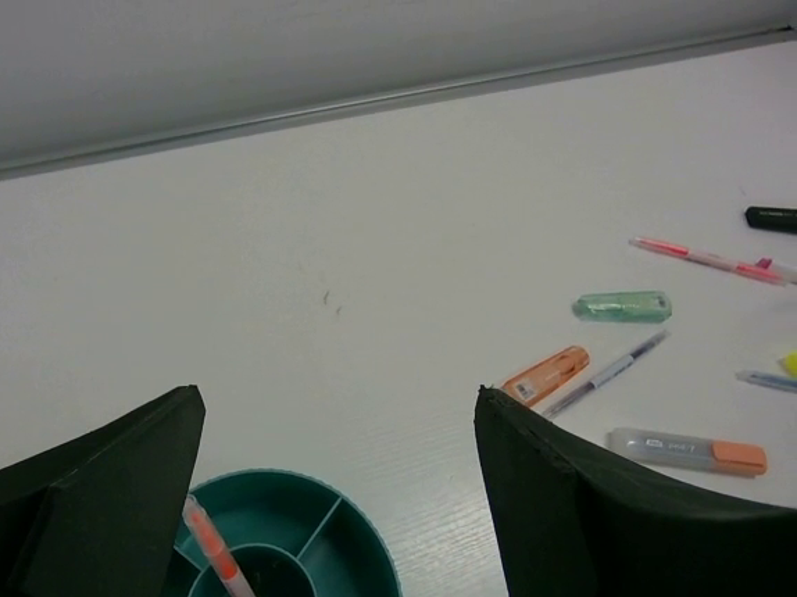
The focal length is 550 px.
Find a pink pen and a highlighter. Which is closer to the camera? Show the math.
Pink pen: at (751, 271), depth ≈ 52.3 cm
Highlighter: at (653, 447), depth ≈ 41.8 cm
Depths: 41.8 < 52.3
Answer: highlighter
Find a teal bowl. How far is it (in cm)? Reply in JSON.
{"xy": [322, 565], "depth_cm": 32.5}
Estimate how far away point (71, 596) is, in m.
0.08
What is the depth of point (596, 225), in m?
0.54
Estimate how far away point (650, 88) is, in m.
0.67
